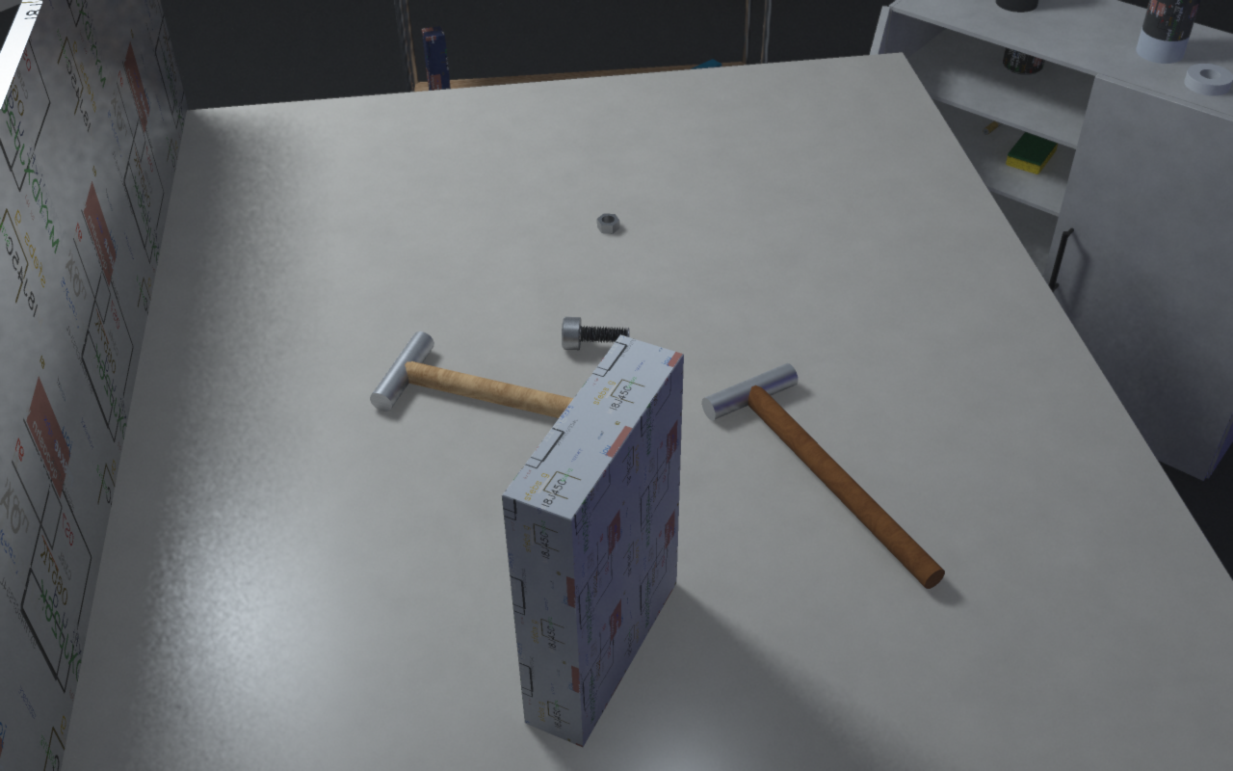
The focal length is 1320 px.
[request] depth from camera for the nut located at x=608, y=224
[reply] About 1.68m
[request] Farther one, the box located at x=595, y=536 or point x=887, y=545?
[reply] Point x=887, y=545
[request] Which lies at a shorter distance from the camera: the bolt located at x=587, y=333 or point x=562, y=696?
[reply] Point x=562, y=696
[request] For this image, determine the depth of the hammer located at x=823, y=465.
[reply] About 1.35m
